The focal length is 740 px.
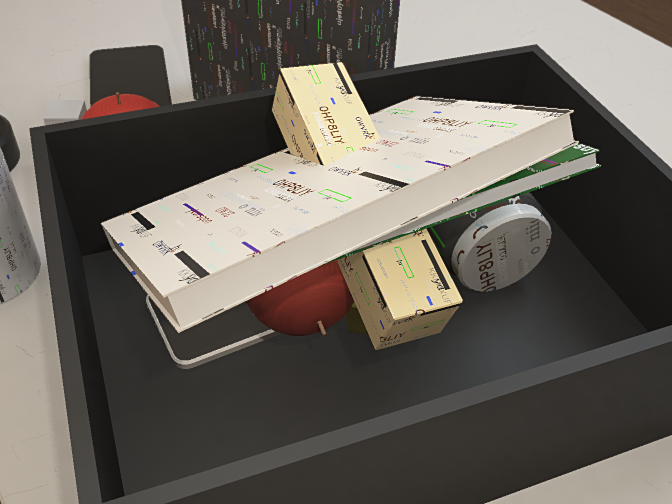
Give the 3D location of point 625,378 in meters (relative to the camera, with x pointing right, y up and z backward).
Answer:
(0.158, -0.069, -0.399)

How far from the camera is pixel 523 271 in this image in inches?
22.09

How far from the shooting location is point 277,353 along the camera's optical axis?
52.3 centimetres

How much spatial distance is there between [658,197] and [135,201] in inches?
14.96

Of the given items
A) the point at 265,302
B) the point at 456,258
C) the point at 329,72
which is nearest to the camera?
the point at 265,302

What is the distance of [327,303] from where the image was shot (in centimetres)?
45.8

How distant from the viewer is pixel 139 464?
0.460 meters

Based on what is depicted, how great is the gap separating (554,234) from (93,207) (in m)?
0.371

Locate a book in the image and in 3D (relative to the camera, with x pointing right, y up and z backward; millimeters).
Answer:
(322, 205), at (-7, 24, -381)

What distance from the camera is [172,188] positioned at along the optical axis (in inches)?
22.55

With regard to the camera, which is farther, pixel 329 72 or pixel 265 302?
pixel 329 72

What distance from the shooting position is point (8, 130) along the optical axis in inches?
25.69

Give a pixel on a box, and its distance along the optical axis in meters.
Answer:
[387,272], 0.415 meters

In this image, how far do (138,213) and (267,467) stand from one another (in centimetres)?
20.6

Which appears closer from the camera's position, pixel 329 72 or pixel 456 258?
pixel 329 72

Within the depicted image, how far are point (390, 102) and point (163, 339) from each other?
9.97 inches

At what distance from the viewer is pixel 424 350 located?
20.79 inches

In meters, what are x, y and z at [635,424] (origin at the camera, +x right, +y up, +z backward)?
(0.184, -0.106, -0.450)

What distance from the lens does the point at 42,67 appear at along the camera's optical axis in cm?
78.9
